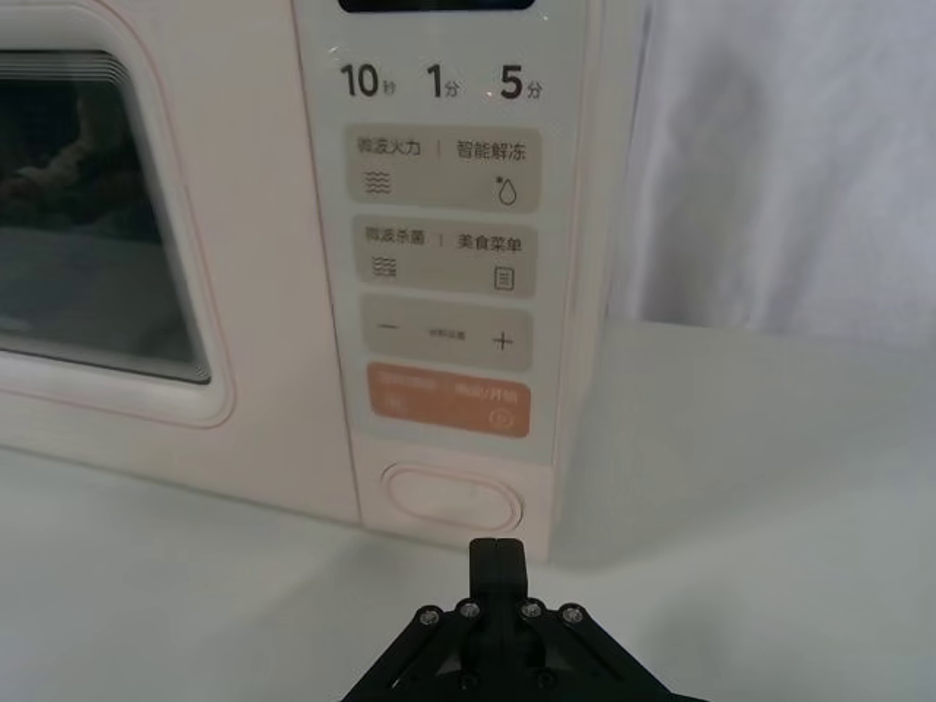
How long is the orange key seen at x=446, y=405? A rough figure will do. Don't use digits. six centimetres
depth from camera for the control panel seen at x=446, y=280
A rough figure will do. Don't use digits. eighteen centimetres
The control panel seen at x=446, y=280 to the button seen at x=451, y=502, how far? A rough figure will do. Don't use digits. nine centimetres
Depth to the button seen at x=451, y=502, please. A rough figure will do. Don't use digits. twenty-three centimetres
What length does the button seen at x=451, y=502 have? A rough figure will do. Don't use digits. six centimetres
